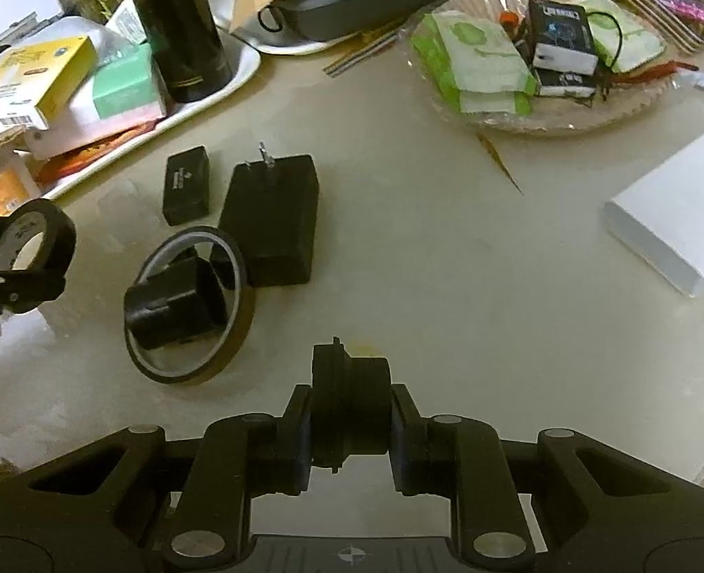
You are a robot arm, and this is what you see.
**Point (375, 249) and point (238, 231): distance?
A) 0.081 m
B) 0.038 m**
A) 0.081 m

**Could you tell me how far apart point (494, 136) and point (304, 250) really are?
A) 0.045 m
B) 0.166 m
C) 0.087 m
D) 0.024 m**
B) 0.166 m

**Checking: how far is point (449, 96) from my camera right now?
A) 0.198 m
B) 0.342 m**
B) 0.342 m

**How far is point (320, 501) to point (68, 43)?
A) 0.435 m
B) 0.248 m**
A) 0.435 m

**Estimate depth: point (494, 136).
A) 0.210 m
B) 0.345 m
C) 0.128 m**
B) 0.345 m

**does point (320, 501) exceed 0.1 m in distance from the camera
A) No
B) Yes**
B) Yes

